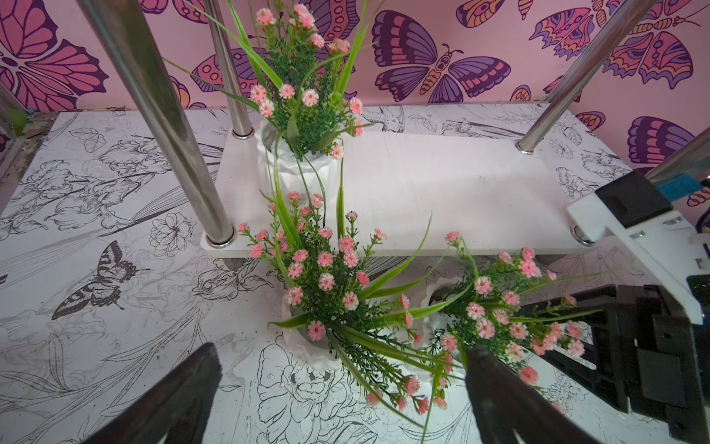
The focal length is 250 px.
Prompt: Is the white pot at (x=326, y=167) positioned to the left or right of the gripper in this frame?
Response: Left

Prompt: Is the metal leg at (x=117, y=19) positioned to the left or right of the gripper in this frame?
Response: Left

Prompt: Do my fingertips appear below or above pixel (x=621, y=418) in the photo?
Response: Above

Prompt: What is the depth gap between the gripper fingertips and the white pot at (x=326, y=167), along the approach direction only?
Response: 7.0 inches

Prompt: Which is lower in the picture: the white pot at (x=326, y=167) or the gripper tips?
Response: The gripper tips

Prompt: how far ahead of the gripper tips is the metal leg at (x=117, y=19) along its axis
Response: 3.1 inches

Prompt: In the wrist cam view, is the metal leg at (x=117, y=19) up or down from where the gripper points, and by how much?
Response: Up by 4.4 inches

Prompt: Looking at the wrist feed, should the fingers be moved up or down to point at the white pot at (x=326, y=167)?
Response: Up

